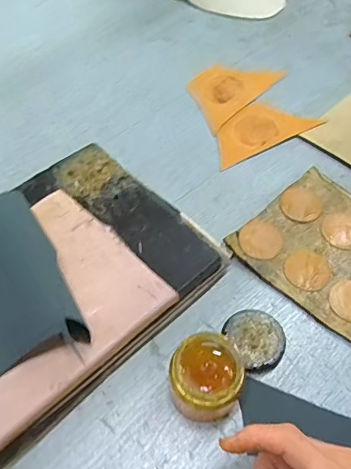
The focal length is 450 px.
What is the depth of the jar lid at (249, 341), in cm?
42.2
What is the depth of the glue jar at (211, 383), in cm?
37.4
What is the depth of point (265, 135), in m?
0.570
